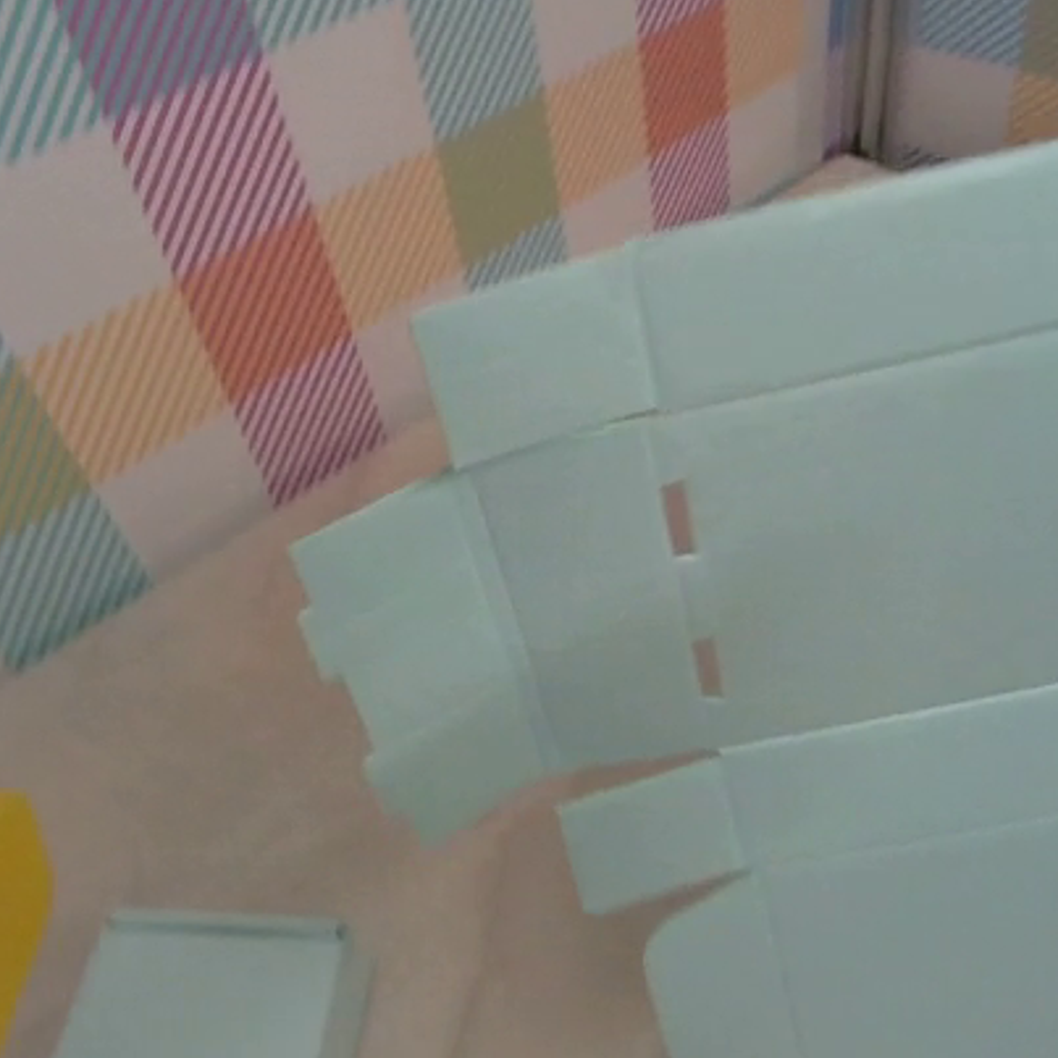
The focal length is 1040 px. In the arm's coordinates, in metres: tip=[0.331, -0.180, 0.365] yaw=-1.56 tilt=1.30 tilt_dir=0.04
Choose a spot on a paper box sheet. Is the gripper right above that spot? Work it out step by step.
Paper box sheet: at (983, 505)
Spot straight below the gripper: below the image
Gap right in the image ≈ 0.085 m
Gap up in the image ≈ 0.113 m
Image right, in the arm's axes = (cos(yaw), sin(yaw)) = (cos(-1.56), sin(-1.56)) = (0.011, -1.000)
Image up, in the arm's axes = (-sin(yaw), cos(yaw)) = (1.000, 0.011)
Move = gap right * image right + gap up * image up = 0.085 * (0.011, -1.000) + 0.113 * (1.000, 0.011) = (0.114, -0.084) m
Goal = tip + move = (0.331, -0.180) + (0.114, -0.084) = (0.445, -0.264) m
Length of the move = sqrt(0.114^2 + (-0.084)^2) = 0.142 m
Lined up (within 0.02 m)? 0.142 >= 0.02, so no
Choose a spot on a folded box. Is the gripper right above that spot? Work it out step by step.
Folded box: at (208, 1006)
Spot straight below the gripper: below the image
Gap right in the image ≈ -0.168 m
Gap up in the image ≈ 0.107 m
Image right, in the arm's axes = (cos(yaw), sin(yaw)) = (cos(-1.56), sin(-1.56)) = (0.011, -1.000)
Image up, in the arm's axes = (-sin(yaw), cos(yaw)) = (1.000, 0.011)
Move = gap right * image right + gap up * image up = -0.168 * (0.011, -1.000) + 0.107 * (1.000, 0.011) = (0.105, 0.169) m
Goal = tip + move = (0.331, -0.180) + (0.105, 0.169) = (0.436, -0.011) m
Length of the move = sqrt(0.105^2 + 0.169^2) = 0.199 m
Lined up (within 0.02 m)? 0.199 >= 0.02, so no
